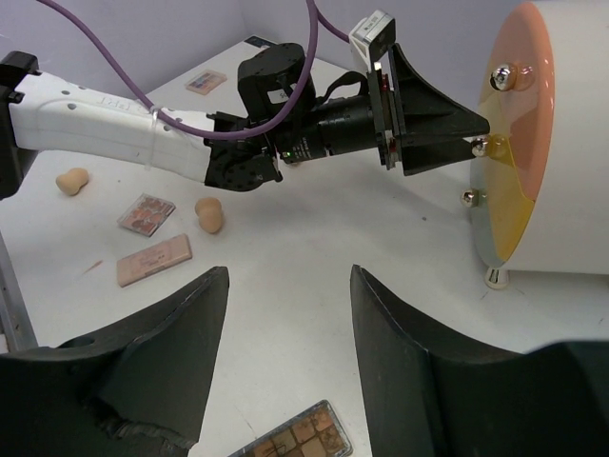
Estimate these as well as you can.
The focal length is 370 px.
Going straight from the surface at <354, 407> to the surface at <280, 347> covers 4 in.
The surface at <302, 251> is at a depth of 20 in.
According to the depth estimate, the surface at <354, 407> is 14 in from the camera.
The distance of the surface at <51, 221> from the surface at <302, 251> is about 18 in.
